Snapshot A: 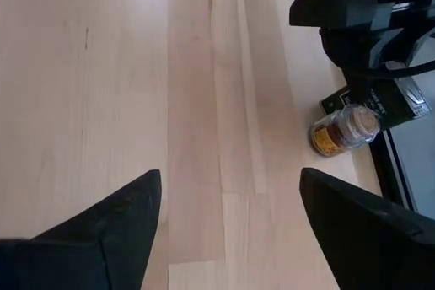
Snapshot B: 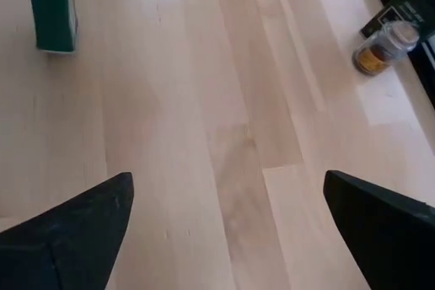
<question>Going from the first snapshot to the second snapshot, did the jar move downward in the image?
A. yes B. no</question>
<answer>B.</answer>
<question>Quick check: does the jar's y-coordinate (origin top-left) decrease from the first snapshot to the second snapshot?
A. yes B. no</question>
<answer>A.</answer>
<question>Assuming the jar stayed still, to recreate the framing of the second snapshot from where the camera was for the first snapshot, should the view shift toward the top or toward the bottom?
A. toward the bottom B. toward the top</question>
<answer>A.</answer>
